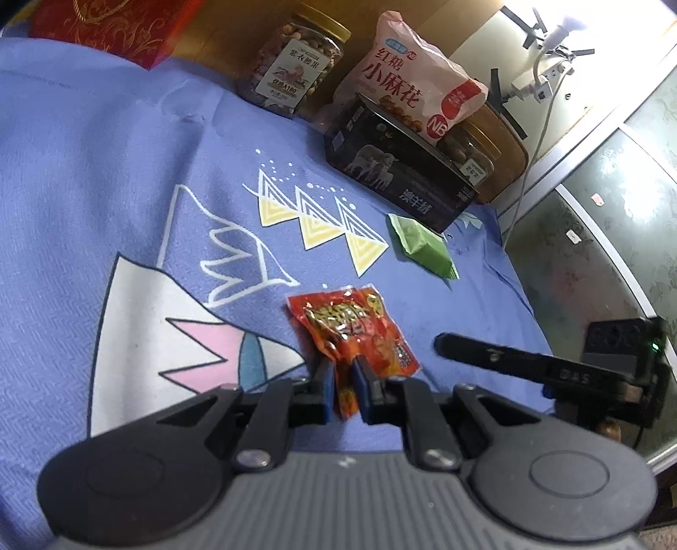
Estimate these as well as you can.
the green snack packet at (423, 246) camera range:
32 cm
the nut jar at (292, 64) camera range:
32 cm
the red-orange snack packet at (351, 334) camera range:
17 cm
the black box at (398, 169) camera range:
37 cm
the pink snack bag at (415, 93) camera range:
41 cm
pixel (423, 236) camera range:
32 cm
